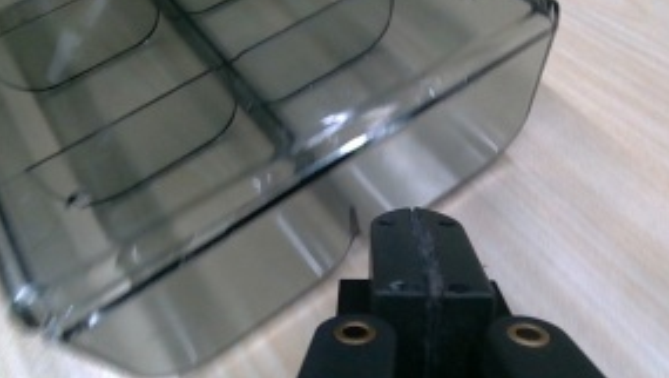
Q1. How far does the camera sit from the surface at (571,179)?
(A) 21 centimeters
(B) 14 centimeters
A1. (B)

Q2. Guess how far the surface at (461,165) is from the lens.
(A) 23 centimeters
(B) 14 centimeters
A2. (B)

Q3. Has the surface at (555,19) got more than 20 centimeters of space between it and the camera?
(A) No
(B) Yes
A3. (A)

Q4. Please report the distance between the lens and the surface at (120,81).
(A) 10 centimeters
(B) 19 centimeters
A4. (B)

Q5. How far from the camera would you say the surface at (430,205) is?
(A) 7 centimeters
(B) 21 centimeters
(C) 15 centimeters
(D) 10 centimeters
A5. (C)

